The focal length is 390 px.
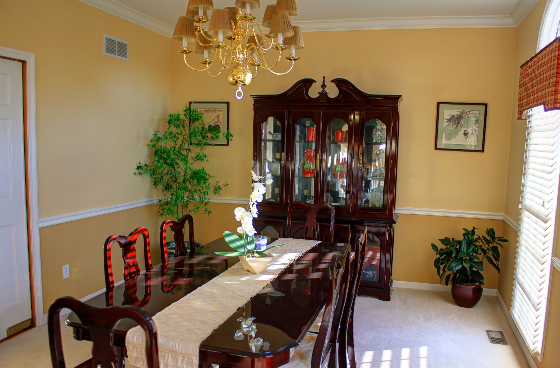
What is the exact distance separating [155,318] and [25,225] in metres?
1.98

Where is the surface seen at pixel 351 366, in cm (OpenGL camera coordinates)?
(44, -112, -241)

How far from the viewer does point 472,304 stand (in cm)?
359

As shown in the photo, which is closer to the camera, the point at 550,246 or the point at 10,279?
the point at 550,246

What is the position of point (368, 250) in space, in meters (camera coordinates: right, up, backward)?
(0.86, -0.65, -3.79)

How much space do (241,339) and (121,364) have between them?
842 millimetres

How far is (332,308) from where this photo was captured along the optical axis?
1612 mm

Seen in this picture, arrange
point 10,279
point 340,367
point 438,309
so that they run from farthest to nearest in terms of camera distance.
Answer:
point 438,309, point 10,279, point 340,367

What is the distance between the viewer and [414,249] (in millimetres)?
4129

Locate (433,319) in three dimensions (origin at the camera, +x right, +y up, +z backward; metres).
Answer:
(1.32, -1.16, -3.36)

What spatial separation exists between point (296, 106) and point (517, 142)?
2043 mm

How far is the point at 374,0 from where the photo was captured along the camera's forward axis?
11.3 feet

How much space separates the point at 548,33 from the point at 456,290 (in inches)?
88.4

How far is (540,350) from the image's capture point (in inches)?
97.8

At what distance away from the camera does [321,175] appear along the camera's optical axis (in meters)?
3.84

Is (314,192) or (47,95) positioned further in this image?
(314,192)

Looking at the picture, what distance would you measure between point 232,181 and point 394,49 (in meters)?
2.25

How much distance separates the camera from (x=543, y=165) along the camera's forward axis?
2684 millimetres

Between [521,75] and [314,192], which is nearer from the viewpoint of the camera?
[521,75]

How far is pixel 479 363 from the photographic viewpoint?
2.68 metres

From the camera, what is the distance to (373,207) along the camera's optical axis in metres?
3.75

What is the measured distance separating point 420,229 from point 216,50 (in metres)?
2.87

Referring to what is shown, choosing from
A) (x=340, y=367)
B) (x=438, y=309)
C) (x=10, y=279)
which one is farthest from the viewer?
(x=438, y=309)
